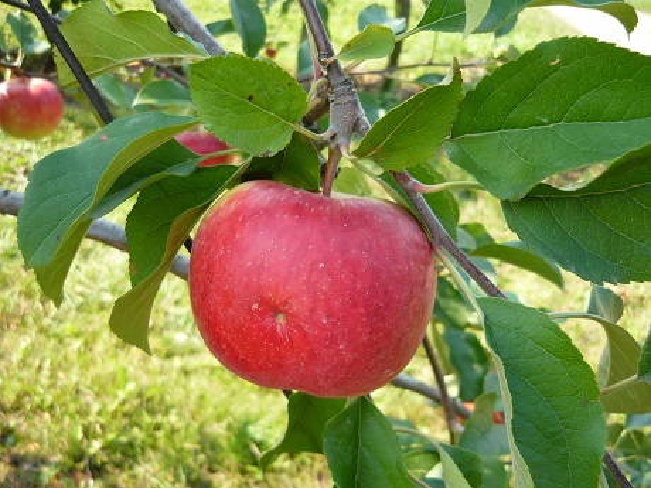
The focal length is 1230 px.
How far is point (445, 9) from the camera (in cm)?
42.9
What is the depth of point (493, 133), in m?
0.376
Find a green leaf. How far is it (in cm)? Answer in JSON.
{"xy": [81, 190], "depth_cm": 38.2}
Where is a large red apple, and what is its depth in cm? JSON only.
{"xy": [312, 289], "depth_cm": 37.3}
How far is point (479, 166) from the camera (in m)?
0.373
